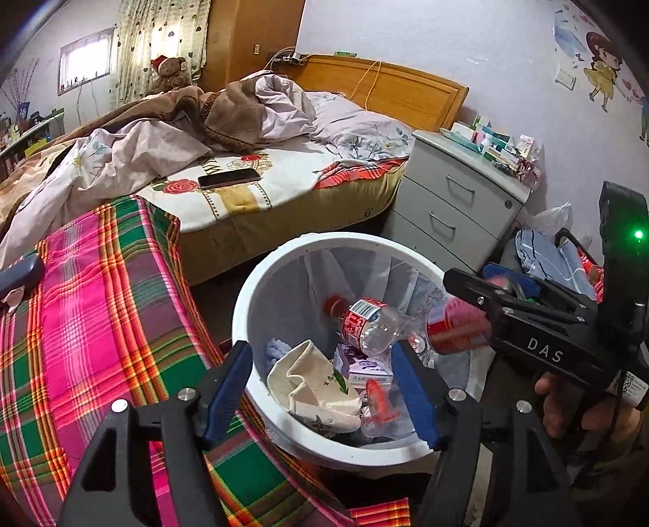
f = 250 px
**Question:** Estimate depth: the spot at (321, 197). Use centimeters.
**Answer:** 63.0 cm

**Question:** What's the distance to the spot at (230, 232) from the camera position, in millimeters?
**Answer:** 518 mm

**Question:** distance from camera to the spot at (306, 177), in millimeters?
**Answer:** 632 mm

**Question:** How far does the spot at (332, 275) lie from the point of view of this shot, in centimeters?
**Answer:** 30.3 cm

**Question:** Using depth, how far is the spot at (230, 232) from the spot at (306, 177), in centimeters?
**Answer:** 26.1 cm

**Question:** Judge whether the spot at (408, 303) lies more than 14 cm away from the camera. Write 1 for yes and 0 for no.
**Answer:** 1

